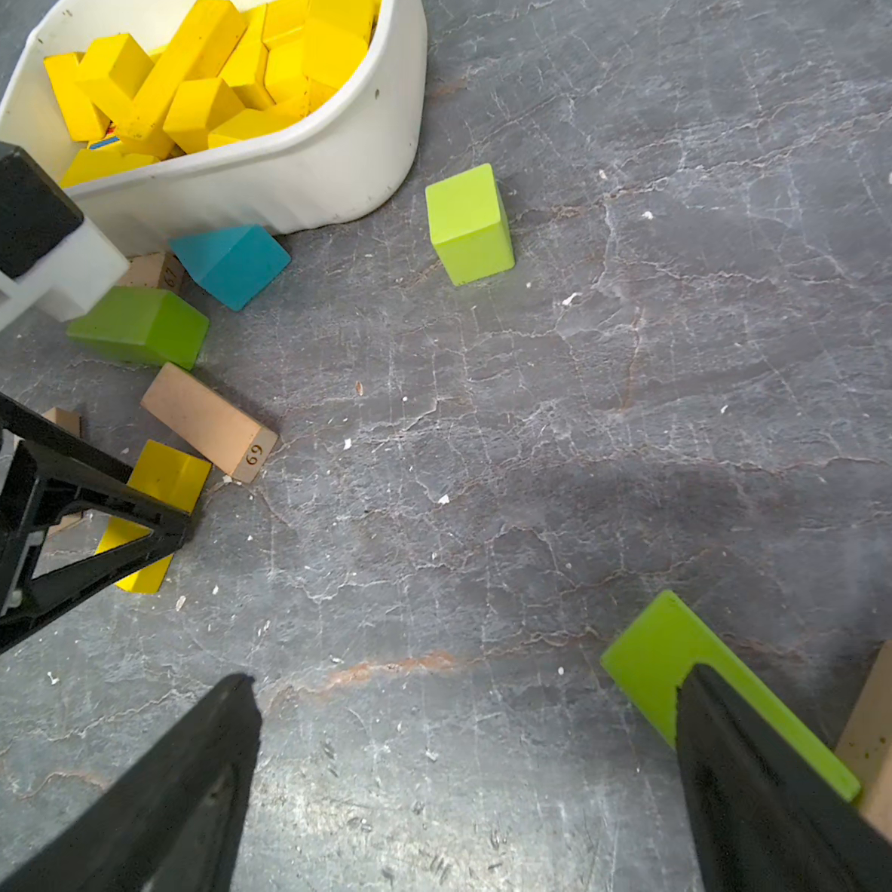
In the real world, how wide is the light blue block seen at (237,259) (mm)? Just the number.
39

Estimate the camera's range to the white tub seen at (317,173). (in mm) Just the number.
226

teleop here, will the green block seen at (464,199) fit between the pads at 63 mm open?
yep

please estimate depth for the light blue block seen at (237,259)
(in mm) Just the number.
252

